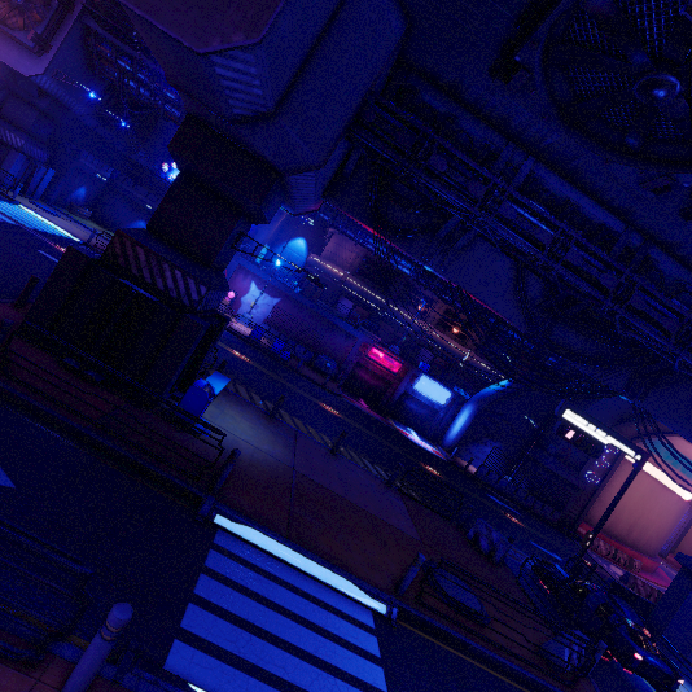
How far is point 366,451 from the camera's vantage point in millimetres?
21134

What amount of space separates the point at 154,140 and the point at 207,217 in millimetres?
37147

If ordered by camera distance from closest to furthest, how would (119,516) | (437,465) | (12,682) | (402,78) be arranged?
(12,682) < (119,516) < (402,78) < (437,465)

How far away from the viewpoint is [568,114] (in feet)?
31.3

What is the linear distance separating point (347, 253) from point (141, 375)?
3236cm

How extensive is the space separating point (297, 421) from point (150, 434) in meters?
9.26

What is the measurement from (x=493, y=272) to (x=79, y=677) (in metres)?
15.9

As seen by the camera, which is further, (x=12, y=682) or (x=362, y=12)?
(x=362, y=12)

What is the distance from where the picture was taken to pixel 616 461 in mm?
34261

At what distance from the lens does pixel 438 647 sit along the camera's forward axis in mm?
9474

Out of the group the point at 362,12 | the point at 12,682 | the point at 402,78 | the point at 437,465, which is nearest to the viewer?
the point at 12,682

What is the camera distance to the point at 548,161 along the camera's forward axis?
13.3m

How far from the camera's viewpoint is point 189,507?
8.78 m

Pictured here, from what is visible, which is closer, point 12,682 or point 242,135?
point 12,682

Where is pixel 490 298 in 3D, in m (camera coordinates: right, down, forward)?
(5.67, -1.88, 16.30)

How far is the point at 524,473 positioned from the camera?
3527 cm

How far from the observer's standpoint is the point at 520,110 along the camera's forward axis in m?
11.8

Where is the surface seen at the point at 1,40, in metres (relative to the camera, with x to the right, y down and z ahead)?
(-21.35, -18.94, 24.85)

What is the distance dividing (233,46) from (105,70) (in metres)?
29.3

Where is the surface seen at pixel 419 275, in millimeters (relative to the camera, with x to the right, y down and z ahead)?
(5564, -5415, 31494)

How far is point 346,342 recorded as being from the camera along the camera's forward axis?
36.4 metres

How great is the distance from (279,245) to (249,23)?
157ft

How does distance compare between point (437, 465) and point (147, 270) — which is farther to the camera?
point (437, 465)
